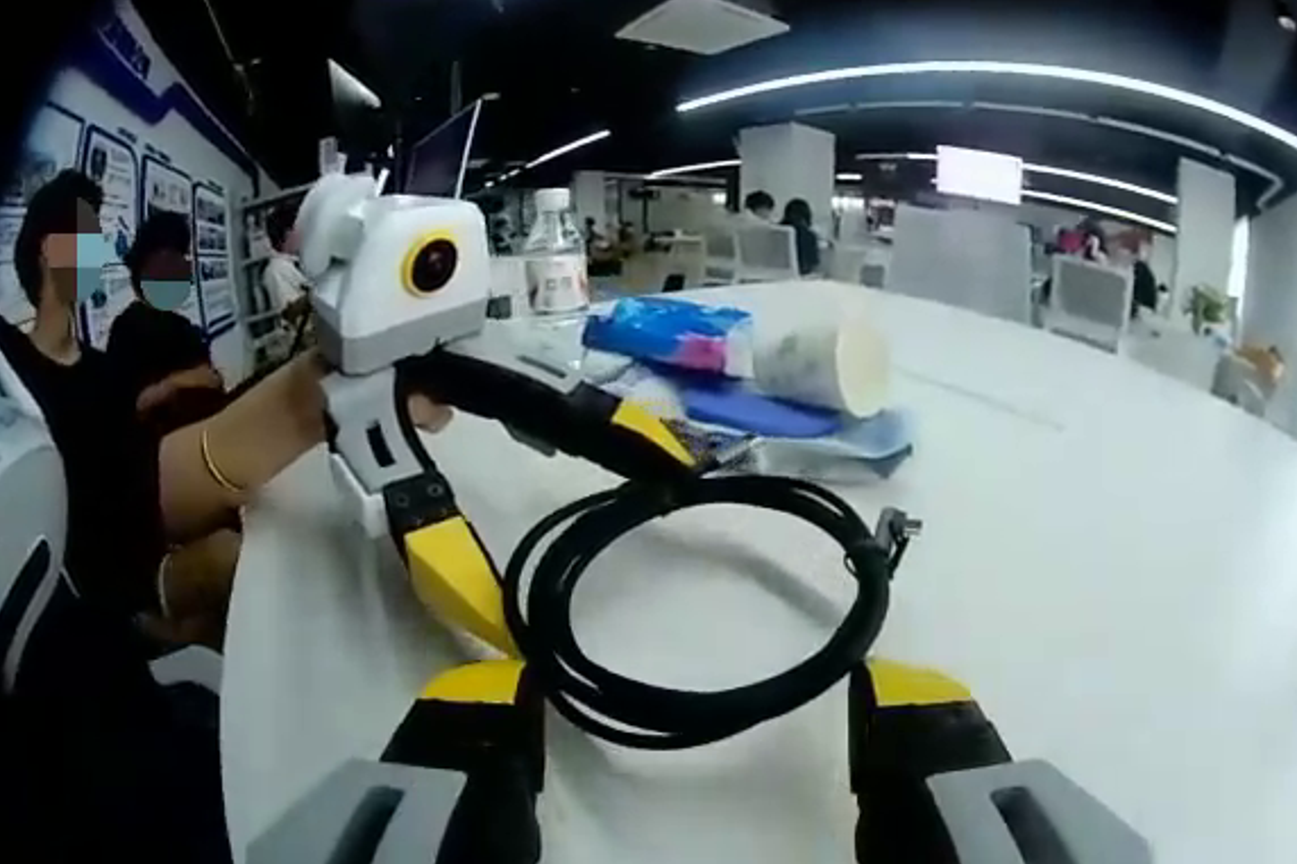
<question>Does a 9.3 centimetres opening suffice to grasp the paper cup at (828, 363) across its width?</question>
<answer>Yes.</answer>
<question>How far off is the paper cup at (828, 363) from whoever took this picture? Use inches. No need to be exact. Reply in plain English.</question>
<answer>The range from the camera to the paper cup at (828, 363) is 12 inches.</answer>
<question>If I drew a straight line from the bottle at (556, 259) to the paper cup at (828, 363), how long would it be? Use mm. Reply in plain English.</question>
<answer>From the bottle at (556, 259) to the paper cup at (828, 363) it is 264 millimetres.</answer>
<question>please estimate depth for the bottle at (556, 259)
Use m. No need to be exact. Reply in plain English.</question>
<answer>Looking through the camera, the bottle at (556, 259) is about 0.40 metres away.</answer>
